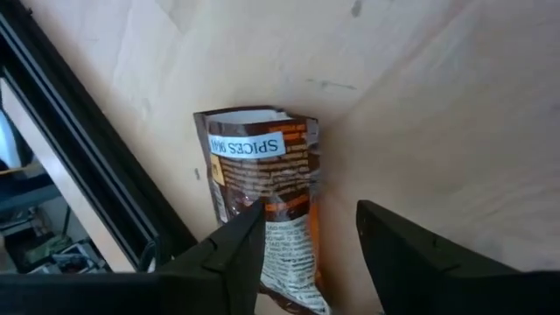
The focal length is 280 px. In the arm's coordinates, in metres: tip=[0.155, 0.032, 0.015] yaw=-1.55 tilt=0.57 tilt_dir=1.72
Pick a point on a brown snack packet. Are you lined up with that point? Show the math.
Brown snack packet: pixel (259, 141)
Spot straight below the gripper: (338, 179)
Error right in the picture ≈ -0.024 m
Error up in the picture ≈ 0.023 m
Picture right, in the arm's axes = (cos(yaw), sin(yaw)) = (cos(-1.55), sin(-1.55)) = (0.021, -1.000)
Picture up, in the arm's axes = (-sin(yaw), cos(yaw)) = (1.000, 0.021)
Move = error right × picture right + error up × picture up = -0.024 × (0.021, -1.000) + 0.023 × (1.000, 0.021) = (0.022, 0.024) m
Goal = tip + move = (0.155, 0.032) + (0.022, 0.024) = (0.177, 0.056) m
Distance to move = √(0.022² + 0.024²) = 0.033 m
Lined up (within 0.02 m)? 0.033 ≥ 0.02, so no
